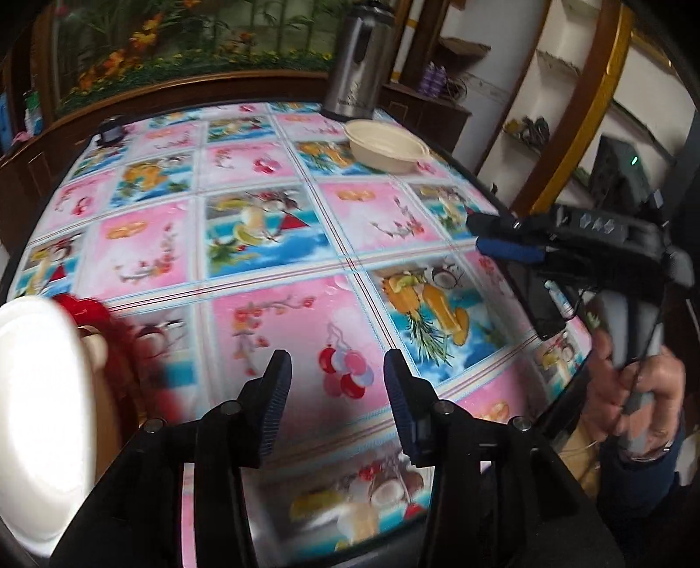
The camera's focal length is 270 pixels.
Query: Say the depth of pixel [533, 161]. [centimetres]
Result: 100.8
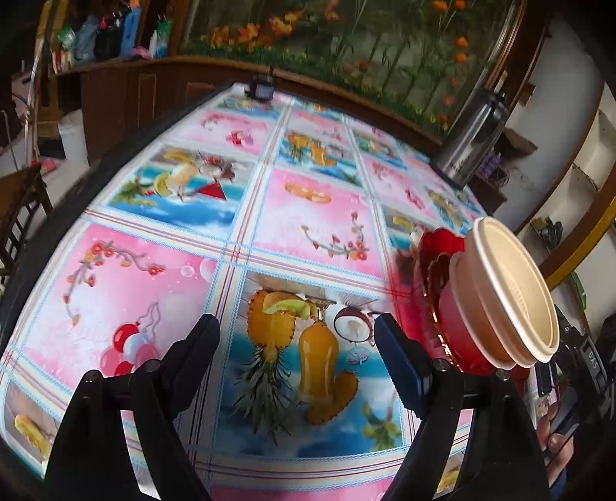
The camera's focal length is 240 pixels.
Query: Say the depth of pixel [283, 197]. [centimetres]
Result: 24.3
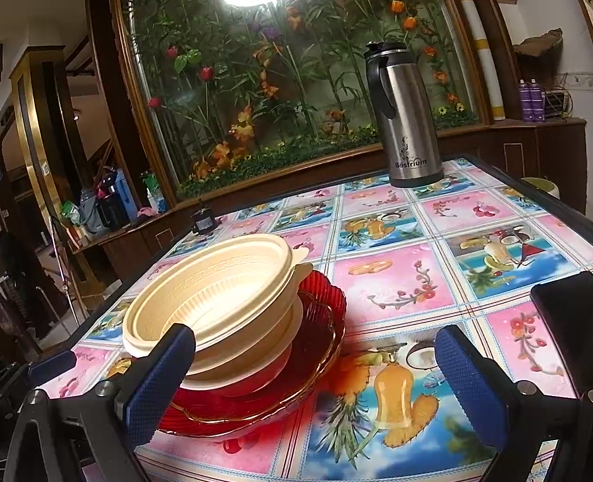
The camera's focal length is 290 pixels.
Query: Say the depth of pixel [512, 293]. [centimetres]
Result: 21.2
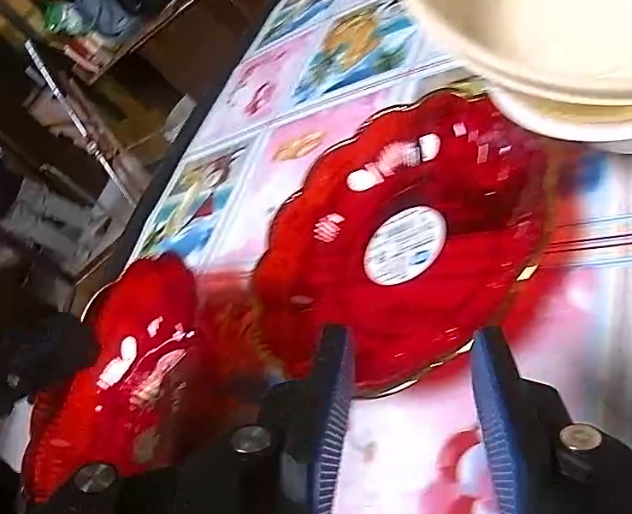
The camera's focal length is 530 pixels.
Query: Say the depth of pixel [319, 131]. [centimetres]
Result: 37.8
